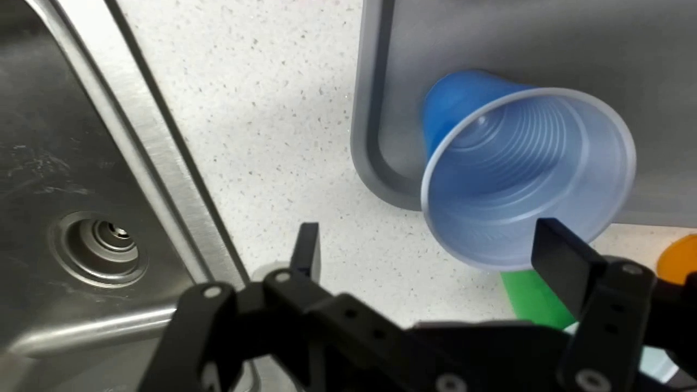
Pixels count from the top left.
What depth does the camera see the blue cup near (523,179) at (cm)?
23.8 cm
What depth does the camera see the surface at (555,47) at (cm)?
26.2 cm
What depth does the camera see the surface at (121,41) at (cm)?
25.5 cm
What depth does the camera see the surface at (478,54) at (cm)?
26.2 cm
